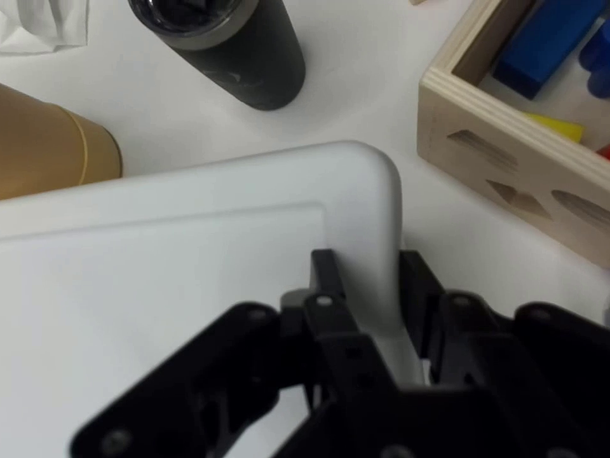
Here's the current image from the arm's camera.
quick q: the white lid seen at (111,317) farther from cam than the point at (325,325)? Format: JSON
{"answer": true}
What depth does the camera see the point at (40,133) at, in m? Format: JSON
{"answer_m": 0.304}
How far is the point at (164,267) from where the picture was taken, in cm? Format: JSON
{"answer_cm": 19.4}
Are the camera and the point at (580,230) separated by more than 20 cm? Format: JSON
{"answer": true}
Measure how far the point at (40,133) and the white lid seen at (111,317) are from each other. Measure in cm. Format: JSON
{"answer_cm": 17.1}
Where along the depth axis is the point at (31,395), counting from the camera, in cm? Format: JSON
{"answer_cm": 21.7}
